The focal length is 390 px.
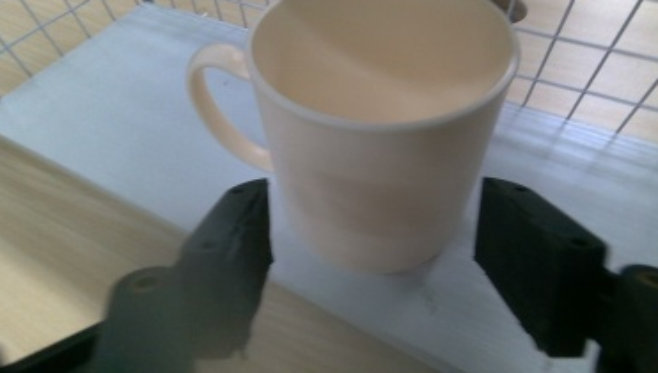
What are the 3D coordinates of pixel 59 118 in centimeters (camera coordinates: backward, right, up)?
(-24.6, -17.0, 4.3)

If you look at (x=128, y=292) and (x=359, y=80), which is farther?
(x=359, y=80)

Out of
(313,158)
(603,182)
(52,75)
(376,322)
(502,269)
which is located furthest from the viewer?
(52,75)

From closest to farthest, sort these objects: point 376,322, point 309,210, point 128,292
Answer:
point 128,292 → point 309,210 → point 376,322

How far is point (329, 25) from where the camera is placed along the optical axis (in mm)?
147

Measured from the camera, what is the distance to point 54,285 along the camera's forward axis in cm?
19.5

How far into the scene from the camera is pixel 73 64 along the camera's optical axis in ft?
0.92

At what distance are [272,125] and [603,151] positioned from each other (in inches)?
7.28

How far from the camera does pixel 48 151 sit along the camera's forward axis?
0.749ft

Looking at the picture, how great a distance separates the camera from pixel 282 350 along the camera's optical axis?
0.549ft

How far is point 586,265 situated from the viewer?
6.9cm

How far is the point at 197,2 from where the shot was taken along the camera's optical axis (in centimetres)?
34.0

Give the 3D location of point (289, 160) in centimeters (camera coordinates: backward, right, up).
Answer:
(-10.1, -1.0, 0.7)

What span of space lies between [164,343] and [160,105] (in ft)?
0.73

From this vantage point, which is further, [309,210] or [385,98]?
[385,98]

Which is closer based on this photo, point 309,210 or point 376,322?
point 309,210

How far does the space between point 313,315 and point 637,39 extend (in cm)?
30.8

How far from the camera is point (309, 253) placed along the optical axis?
6.89 inches

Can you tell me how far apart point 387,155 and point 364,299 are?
81 mm

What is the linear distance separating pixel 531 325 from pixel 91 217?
0.22 meters

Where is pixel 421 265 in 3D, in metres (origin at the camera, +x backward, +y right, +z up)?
(-0.168, 0.040, -0.035)

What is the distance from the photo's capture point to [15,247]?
210 millimetres

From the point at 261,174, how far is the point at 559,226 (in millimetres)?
155
